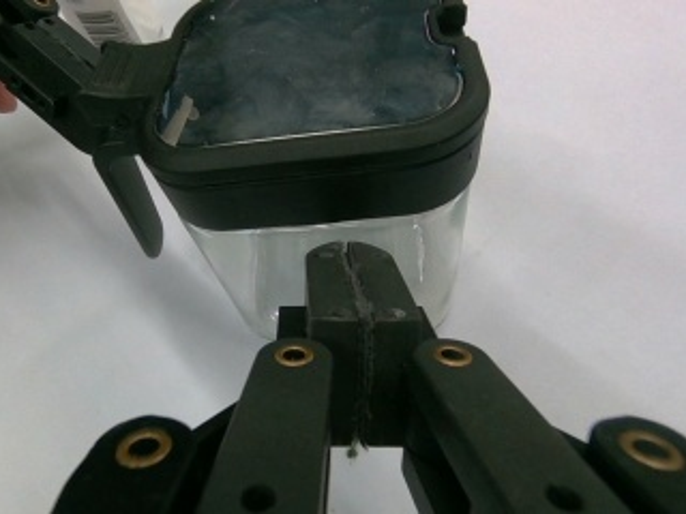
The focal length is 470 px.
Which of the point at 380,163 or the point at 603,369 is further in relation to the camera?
the point at 603,369

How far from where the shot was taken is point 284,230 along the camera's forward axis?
0.317ft

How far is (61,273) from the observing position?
0.191m

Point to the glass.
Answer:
(264, 266)

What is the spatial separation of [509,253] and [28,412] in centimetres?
17.9

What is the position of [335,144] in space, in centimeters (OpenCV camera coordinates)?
(-0.2, -2.4, 9.8)

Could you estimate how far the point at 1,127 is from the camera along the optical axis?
260mm

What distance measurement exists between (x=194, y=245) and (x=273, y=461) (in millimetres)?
154

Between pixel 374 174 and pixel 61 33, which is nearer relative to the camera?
pixel 374 174

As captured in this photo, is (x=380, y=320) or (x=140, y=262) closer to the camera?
(x=380, y=320)

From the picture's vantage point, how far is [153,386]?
156 mm

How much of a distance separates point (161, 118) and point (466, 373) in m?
0.088

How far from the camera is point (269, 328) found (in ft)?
0.496

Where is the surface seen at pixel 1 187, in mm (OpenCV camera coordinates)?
(-178, -36, 229)

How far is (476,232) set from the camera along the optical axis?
178mm

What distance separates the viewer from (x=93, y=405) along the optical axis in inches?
6.08

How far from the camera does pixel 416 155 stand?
9.8 cm
